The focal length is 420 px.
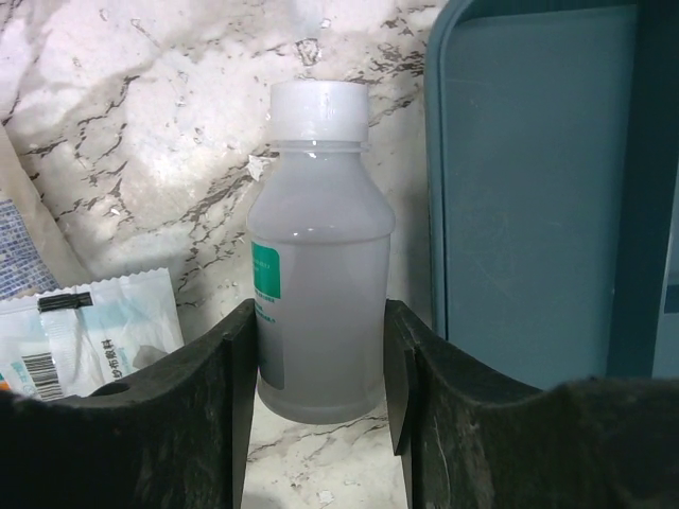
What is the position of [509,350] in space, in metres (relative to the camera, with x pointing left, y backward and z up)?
(-0.068, -0.168, -0.038)

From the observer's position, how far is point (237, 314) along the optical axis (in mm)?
125

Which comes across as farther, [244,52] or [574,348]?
[574,348]

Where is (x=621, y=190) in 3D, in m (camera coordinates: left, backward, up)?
(-0.102, -0.151, 0.024)

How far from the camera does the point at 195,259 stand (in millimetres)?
159

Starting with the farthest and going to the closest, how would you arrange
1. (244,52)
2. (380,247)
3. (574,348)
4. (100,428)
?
(574,348)
(244,52)
(380,247)
(100,428)

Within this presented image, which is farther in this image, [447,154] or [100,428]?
[447,154]

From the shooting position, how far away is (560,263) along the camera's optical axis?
0.158 meters

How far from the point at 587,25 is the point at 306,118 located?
0.337 ft

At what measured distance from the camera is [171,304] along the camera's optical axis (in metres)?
0.143

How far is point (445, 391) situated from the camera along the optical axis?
0.227 feet

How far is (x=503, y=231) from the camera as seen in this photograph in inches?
6.11

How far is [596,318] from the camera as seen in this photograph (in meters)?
0.164

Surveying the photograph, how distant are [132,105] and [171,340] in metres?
0.083

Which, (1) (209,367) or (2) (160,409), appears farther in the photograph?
(1) (209,367)

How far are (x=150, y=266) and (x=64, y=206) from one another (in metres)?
0.038

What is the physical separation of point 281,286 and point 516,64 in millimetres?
108

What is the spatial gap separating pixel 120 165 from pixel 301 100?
81 mm

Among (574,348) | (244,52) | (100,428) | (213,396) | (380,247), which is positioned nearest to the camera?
(100,428)

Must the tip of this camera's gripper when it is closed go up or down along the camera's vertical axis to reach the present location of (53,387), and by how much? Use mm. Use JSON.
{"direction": "down", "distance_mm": 26}

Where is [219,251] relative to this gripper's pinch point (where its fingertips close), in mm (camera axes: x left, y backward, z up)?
(40, -9, 20)

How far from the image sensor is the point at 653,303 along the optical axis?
15.1 cm

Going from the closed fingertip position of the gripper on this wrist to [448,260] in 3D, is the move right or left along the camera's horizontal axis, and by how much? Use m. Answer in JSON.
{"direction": "right", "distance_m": 0.046}

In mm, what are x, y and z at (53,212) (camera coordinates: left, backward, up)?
(107, -154, 16)

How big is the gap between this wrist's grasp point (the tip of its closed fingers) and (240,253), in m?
0.038

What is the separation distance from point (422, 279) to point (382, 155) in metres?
0.050

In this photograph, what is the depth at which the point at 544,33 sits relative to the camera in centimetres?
13.7
